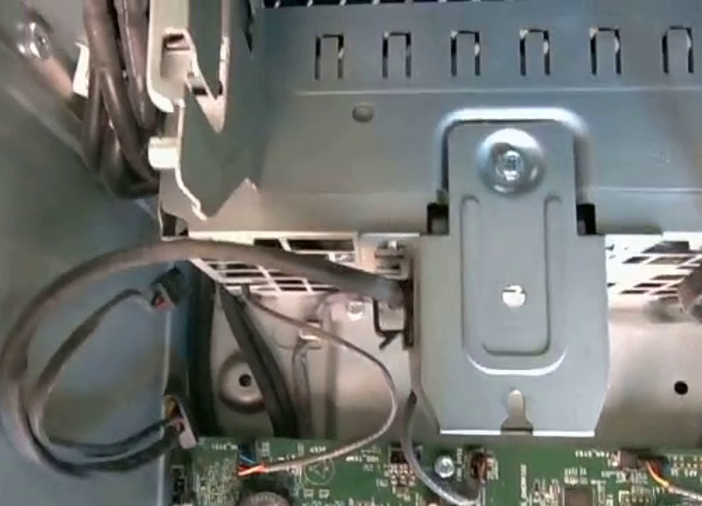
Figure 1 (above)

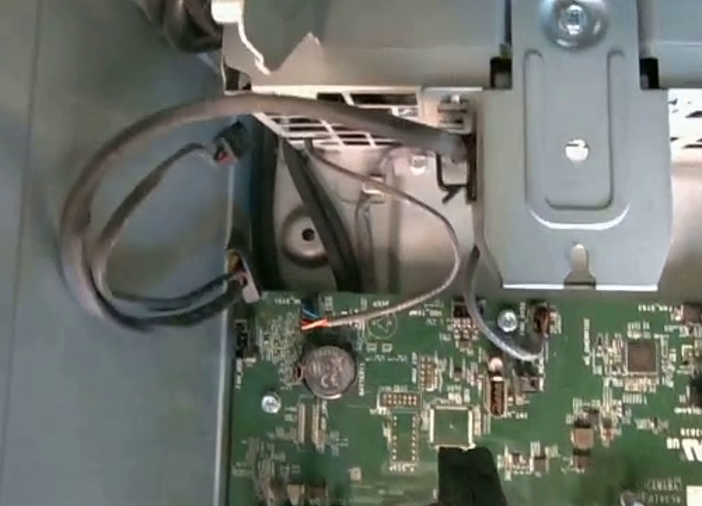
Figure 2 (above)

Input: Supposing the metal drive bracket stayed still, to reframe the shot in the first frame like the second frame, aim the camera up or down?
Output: down
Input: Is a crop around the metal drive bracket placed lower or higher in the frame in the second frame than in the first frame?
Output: higher
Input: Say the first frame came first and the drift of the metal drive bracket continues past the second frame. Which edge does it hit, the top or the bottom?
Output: the top
